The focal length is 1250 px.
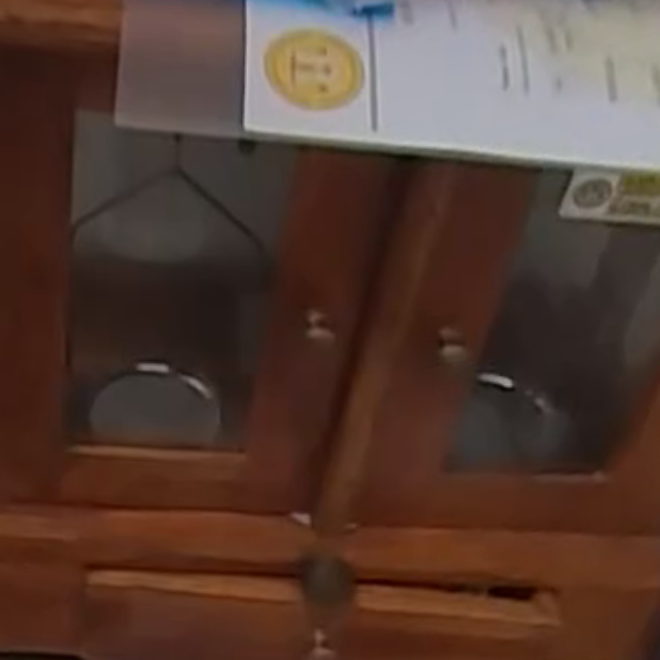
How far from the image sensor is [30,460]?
0.601 metres

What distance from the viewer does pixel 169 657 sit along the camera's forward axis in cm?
64.9

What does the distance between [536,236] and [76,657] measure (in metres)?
0.338

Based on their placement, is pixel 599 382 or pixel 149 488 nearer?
pixel 149 488

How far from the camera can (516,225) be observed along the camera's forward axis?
481mm

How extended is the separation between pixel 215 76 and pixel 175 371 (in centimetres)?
29.6

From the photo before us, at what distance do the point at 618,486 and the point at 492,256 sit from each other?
7.48 inches

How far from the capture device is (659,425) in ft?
2.005

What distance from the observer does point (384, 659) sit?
65.2 cm

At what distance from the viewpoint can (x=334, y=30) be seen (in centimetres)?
40.9

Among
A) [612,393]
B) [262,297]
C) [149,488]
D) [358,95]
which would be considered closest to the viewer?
[358,95]

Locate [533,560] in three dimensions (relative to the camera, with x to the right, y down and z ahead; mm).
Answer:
(101, 116, 646)

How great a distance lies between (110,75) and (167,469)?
23.4 centimetres

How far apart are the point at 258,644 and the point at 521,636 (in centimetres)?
13.4

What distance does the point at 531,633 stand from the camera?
2.133 ft

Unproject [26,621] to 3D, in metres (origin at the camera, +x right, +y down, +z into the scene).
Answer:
(-0.155, 0.150, 0.631)

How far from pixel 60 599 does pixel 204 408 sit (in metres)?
0.123

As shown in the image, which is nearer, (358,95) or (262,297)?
(358,95)

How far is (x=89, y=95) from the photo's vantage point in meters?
0.434

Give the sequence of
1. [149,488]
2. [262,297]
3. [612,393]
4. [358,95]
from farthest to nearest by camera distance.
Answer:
1. [612,393]
2. [262,297]
3. [149,488]
4. [358,95]

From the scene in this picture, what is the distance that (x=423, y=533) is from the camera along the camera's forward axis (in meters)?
0.635

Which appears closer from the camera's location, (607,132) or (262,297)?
(607,132)

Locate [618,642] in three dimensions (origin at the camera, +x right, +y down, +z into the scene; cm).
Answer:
(15.3, 16.7, 69.0)
